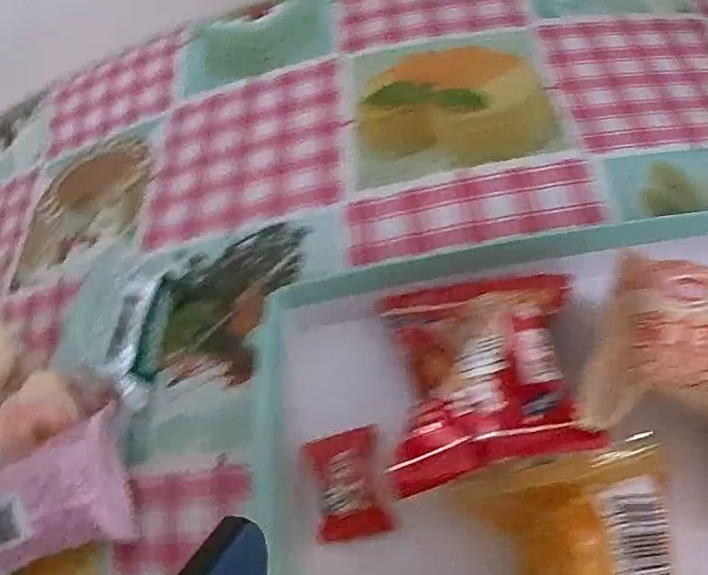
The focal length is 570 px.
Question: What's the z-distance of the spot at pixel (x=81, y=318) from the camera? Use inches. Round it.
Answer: Around 10 inches.

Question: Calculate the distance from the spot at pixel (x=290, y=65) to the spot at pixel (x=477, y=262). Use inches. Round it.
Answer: 9 inches or so.

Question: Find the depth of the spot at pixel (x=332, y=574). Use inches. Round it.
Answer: Somewhere near 8 inches.

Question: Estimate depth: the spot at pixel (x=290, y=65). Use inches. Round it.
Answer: Roughly 14 inches from the viewpoint.

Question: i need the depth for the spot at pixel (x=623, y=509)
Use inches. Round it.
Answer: The camera is 5 inches from the spot at pixel (x=623, y=509).

